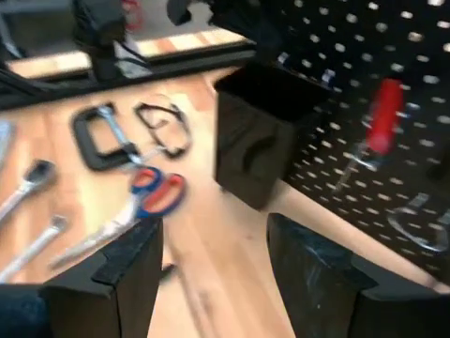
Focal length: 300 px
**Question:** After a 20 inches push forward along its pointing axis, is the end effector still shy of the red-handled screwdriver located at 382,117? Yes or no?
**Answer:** no

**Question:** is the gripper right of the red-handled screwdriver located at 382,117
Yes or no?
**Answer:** no

